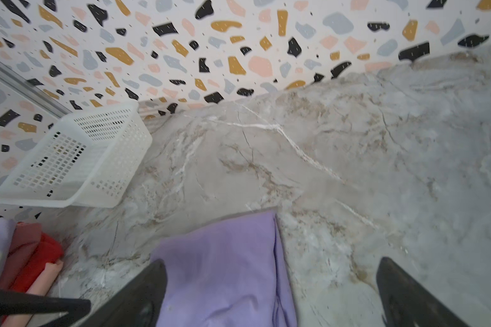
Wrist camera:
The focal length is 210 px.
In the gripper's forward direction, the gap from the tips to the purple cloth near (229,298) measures 12.4 centimetres.
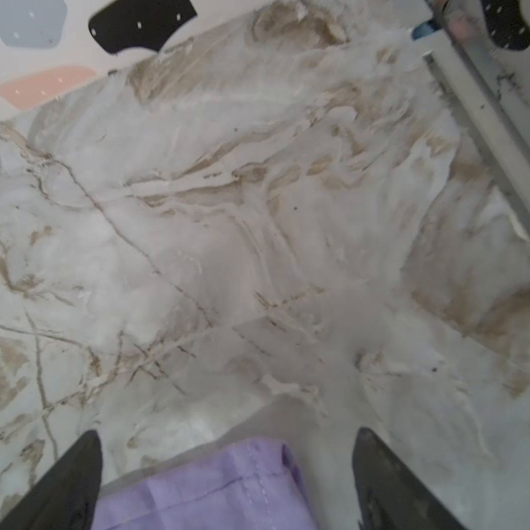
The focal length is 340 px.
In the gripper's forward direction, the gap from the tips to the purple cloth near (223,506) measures 0.8 centimetres.
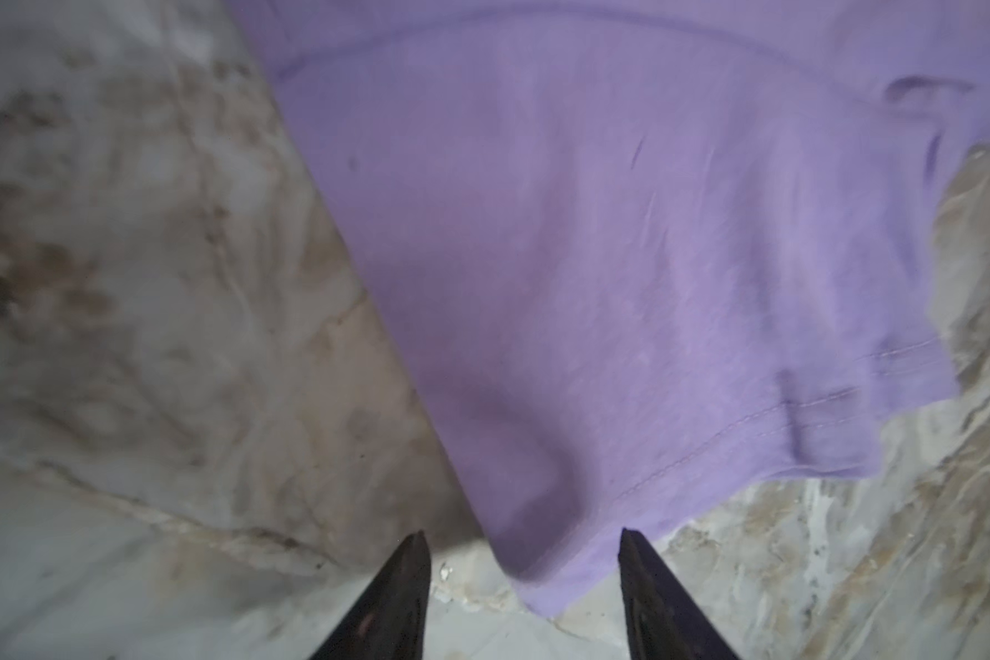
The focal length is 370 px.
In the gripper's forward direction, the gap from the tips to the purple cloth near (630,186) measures 3.8 centimetres.
